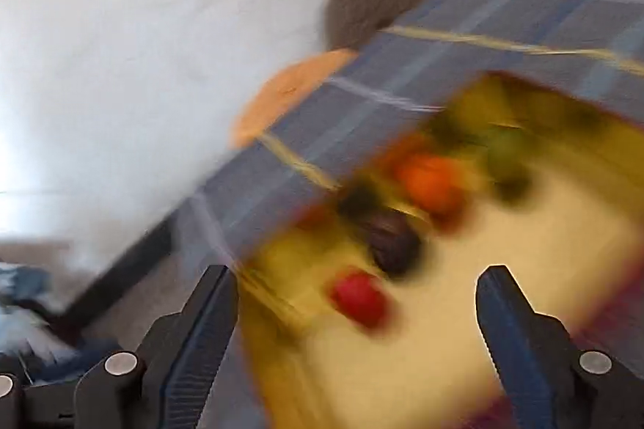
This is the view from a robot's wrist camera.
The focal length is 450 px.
Please check if the red fruit at (356, 294)'s width goes beyond 1cm.
[a] Yes
[b] No
Answer: a
